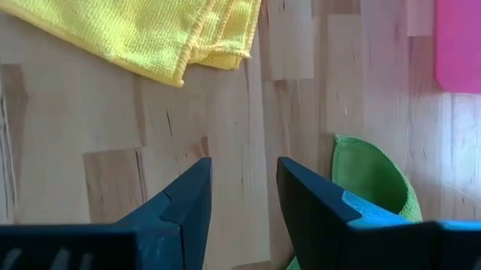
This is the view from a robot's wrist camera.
[request] Should the operator aim the camera further right or left to push the green cloth at (x=366, y=174) out of the frame sooner?
a) right
b) left
[reply] b) left
[request] If this photo were rotated 180 degrees, would the yellow towel at (x=157, y=21) end up left of centre?
a) no
b) yes
[reply] a) no
